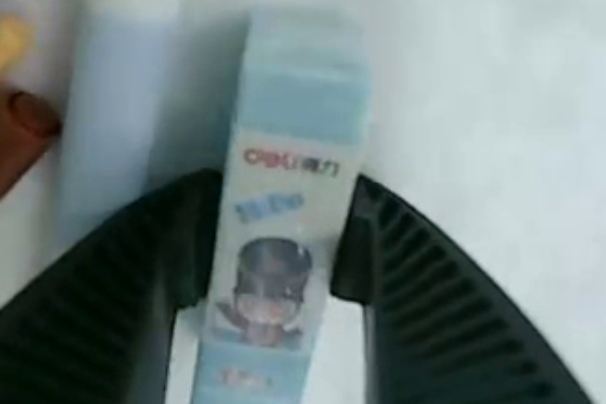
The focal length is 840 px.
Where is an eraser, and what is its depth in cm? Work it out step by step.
Pixel: (287, 121)
Edge pixels: (219, 211), (342, 230)
Span in pixels = √((342 − 219)² + (230 − 211)²) = 124 px
Actual span ≈ 1.7 cm
Distance = focal length × actual span ÷ span in pixels = 840 × 1.7 ÷ 124 = 11.5 cm
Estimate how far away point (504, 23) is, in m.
0.116
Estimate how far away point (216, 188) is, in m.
0.129
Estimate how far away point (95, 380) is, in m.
0.090
